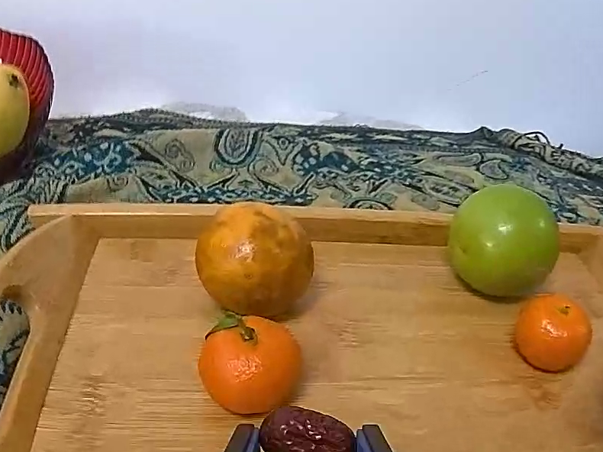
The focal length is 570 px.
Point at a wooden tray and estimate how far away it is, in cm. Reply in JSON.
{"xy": [404, 352], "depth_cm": 25.7}
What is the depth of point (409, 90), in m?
0.612
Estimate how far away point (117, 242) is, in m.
0.306
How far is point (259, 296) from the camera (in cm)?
24.3
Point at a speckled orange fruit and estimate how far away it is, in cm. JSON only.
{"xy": [252, 256], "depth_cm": 23.8}
